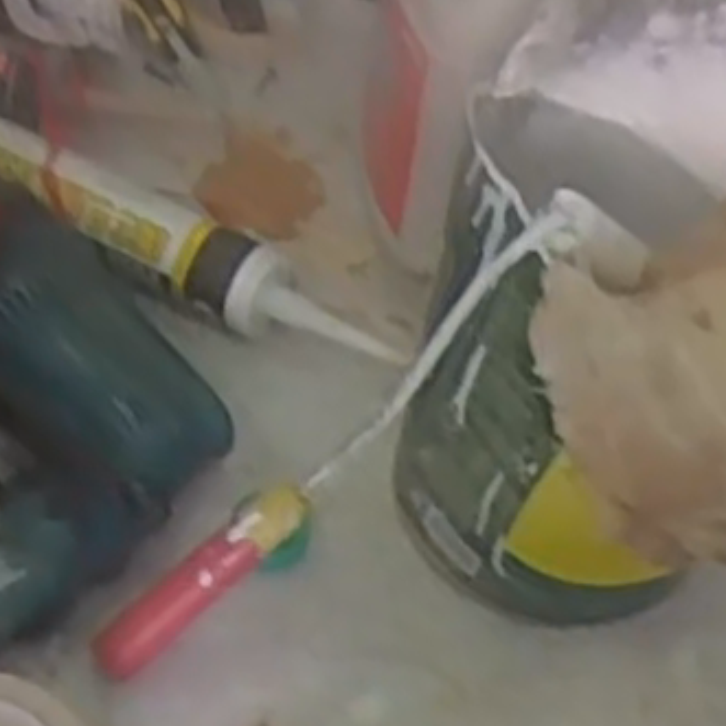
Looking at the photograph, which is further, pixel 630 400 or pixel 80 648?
pixel 80 648

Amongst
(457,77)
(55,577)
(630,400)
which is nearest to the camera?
(630,400)

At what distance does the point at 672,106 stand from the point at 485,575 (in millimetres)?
242

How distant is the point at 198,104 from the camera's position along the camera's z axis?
928 mm

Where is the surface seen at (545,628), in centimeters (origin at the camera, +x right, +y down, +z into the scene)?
(8.9, 13.0, 76.0)

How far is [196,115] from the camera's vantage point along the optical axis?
0.921 metres

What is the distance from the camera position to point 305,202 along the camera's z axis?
915 mm

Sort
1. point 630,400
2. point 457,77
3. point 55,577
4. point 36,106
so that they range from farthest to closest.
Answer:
point 36,106 > point 457,77 > point 55,577 > point 630,400

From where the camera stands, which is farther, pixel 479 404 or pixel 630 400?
pixel 479 404

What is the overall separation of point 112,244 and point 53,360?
98mm

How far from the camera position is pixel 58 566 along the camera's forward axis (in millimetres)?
694

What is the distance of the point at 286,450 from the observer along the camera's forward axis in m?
0.797

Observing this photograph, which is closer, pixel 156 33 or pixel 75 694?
pixel 75 694

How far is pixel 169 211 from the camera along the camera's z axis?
0.835 m

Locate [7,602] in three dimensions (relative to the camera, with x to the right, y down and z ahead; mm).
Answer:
(-159, 107, 686)

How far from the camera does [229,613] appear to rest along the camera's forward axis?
0.734 meters

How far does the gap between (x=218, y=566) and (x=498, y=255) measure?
0.606 feet

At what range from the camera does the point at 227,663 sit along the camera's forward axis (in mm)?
721

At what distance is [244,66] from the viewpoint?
3.154 feet

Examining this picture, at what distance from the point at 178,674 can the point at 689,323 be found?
28.5 cm

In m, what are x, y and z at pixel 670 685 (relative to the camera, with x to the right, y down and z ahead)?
(0.147, 0.155, 0.750)

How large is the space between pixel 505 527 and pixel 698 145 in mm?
190

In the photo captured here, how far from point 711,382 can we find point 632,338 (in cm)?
3.5
